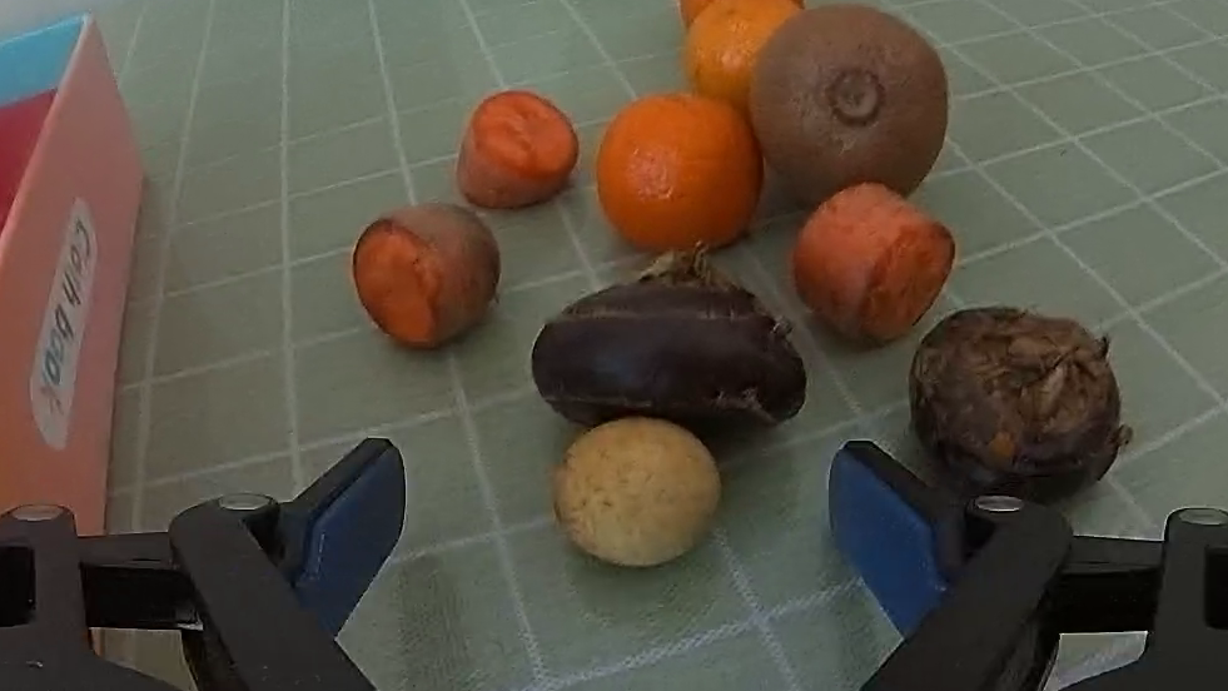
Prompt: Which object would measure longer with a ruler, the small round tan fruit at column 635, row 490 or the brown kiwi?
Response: the brown kiwi

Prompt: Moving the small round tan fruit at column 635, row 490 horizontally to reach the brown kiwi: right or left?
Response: right

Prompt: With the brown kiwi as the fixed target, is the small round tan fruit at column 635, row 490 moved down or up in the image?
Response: up

